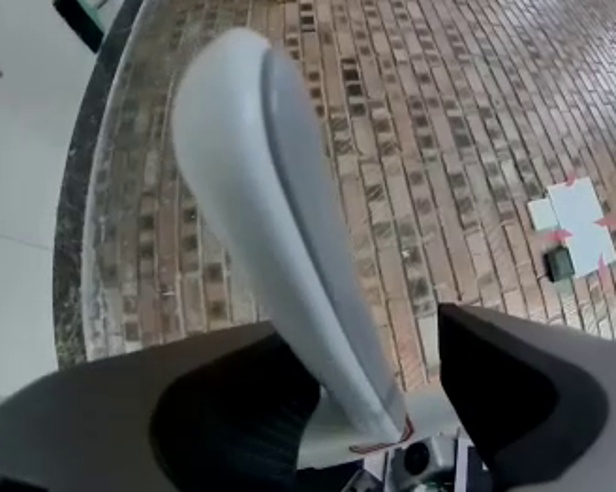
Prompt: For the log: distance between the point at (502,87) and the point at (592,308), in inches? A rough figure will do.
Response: 31 inches

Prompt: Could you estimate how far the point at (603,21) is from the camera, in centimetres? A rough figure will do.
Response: 70 centimetres

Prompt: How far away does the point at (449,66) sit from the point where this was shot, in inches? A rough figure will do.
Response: 29 inches

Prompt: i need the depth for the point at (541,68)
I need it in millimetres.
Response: 704 millimetres

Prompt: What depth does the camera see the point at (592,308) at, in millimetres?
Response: 593 millimetres

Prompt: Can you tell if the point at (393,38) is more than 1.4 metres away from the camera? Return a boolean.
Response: false

